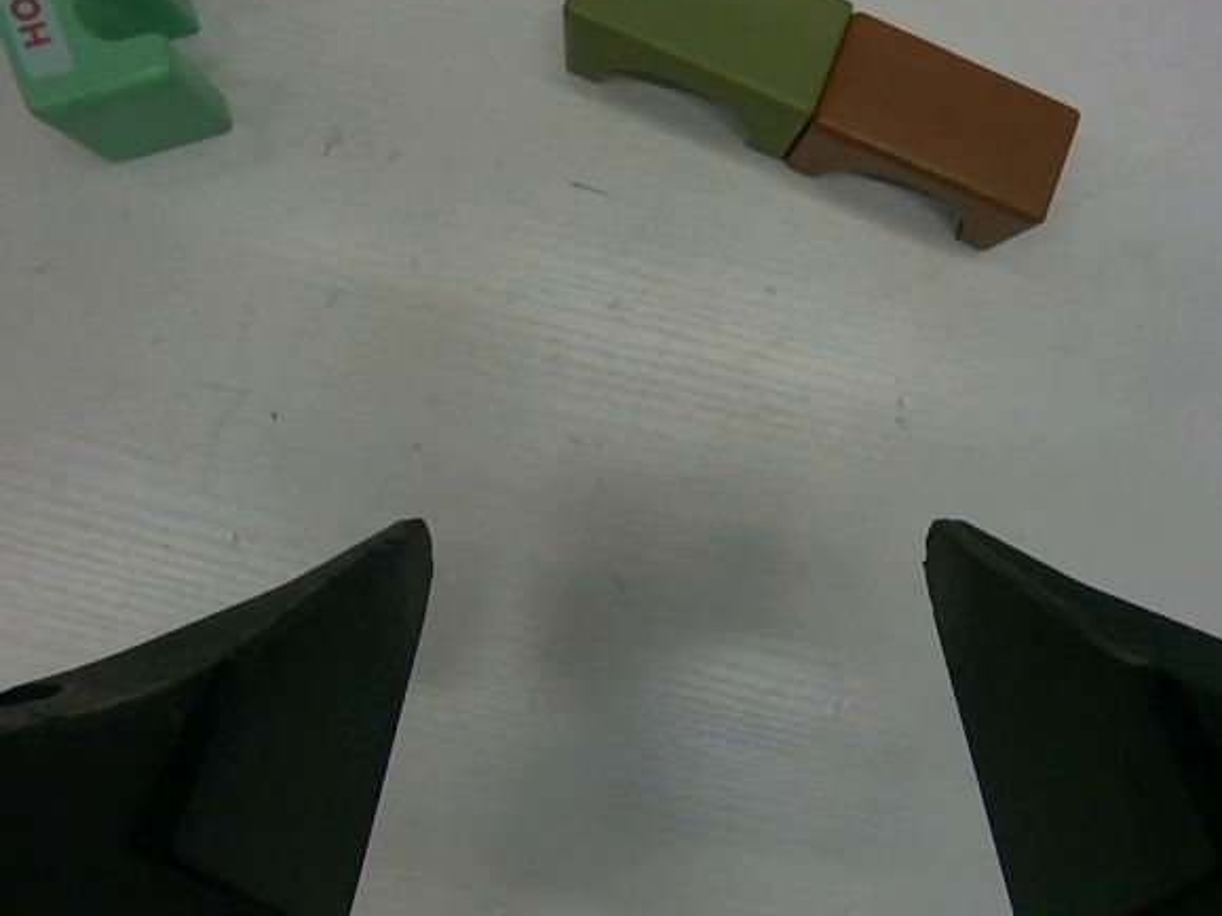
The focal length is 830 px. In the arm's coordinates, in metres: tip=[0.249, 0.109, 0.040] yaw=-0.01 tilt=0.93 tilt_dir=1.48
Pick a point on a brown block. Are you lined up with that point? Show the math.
Brown block: at (912, 115)
Going straight down, the gripper lands at: (663, 506)
Offset right in the image ~ 0.054 m
Offset up in the image ~ 0.089 m
Image right, in the arm's axes = (cos(yaw), sin(yaw)) = (cos(-0.01), sin(-0.01)) = (1.000, -0.010)
Image up, in the arm's axes = (-sin(yaw), cos(yaw)) = (0.010, 1.000)
Move = offset right * image right + offset up * image up = 0.054 * (1.000, -0.010) + 0.089 * (0.010, 1.000) = (0.055, 0.088) m
Goal = tip + move = (0.249, 0.109) + (0.055, 0.088) = (0.304, 0.197) m
Distance to move = sqrt(0.055**2 + 0.088**2) = 0.104 m
Lined up (within 0.02 m)? 0.104 >= 0.02, so no
